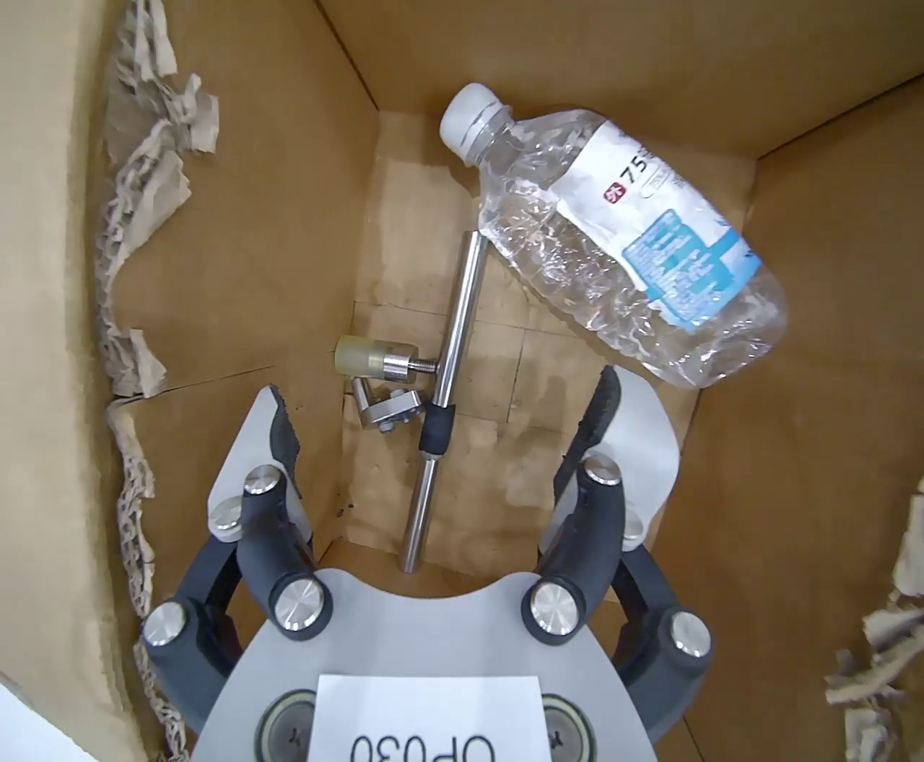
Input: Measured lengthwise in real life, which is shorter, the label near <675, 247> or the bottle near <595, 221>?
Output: The label.
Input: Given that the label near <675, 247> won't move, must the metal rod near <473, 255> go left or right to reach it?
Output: Right.
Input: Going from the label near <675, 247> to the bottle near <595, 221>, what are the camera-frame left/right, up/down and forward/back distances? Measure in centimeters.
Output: Left: 3.1 centimetres, up: 1.4 centimetres and forward: 0.9 centimetres.
